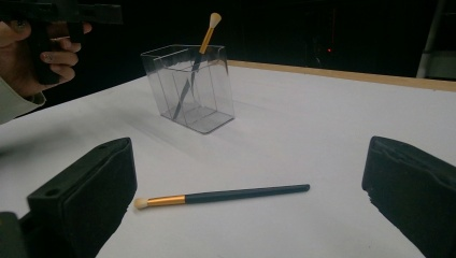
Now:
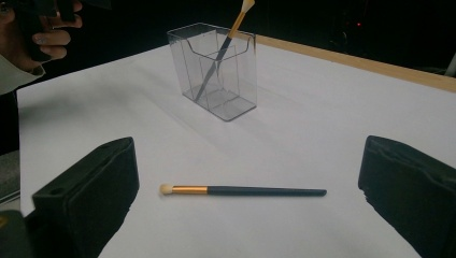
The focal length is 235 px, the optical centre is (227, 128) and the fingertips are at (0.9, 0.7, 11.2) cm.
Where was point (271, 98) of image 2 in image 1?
[249, 110]
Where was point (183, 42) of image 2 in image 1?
[157, 60]
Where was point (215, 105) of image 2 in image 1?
[193, 121]
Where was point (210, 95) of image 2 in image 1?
[187, 113]
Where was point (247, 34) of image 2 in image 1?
[218, 48]
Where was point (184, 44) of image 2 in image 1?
[158, 62]
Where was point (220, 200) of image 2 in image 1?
[199, 207]
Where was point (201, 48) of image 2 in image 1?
[175, 66]
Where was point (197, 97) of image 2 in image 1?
[174, 115]
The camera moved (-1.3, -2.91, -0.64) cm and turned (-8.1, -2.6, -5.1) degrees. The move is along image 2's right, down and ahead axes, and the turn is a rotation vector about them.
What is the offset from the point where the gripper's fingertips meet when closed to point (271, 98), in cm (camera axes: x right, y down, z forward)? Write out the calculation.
Match in image 1: (249, 110)
Lens distortion: small
Without the rotation = (249, 110) rotated by (8.1, 2.6, 5.1) degrees = (263, 78)
Shift in y = 78 - 98 = -20 px
Pixels from centre = 78 - 128 = -50 px
Depth = (focal length * move down - pixels from centre * move ahead) / shift = (235 * (-2.91) - (-50) * (-0.64)) / (-20) = (-683.85 - 32) / (-20) = -715.85 / (-20) = 35.8 cm
Right of the camera = (x - centre x) * depth / focal length = (271 - 227) * 35.8 / 235 = 6.7 cm
Down from the camera = (y - centre y) * depth / focal length = (98 - 128) * 35.8 / 235 = -4.6 cm
Offset = (right, down, depth) - fingertips = (6.7, -4.6, 35.8) - (0.9, 0.7, 11.2) = (5.8, -5.3, 24.6) cm
If I closed now, would that point be between the fingertips? no
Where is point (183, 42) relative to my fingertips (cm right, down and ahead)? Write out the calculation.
Match in image 1: (157, 60)
Lens distortion: small
Without the rotation = (157, 60) rotated by (8.1, 2.6, 5.1) degrees = (173, 17)
Shift in y = 17 - 42 = -25 px
Pixels from centre = 17 - 128 = -111 px
Depth = (focal length * move down - pixels from centre * move ahead) / shift = (235 * (-2.91) - (-111) * (-0.64)) / (-25) = (-683.85 - 71.04) / (-25) = -754.89 / (-25) = 30.2 cm
Right of the camera ≈ -5.7 cm
Down from the camera ≈ -11.2 cm
Offset = (right, down, depth) - fingertips = (-5.7, -11.2, 30.2) - (0.9, 0.7, 11.2) = (-6.6, -11.9, 19.0) cm
If I closed now, would that point be between the fingertips? no
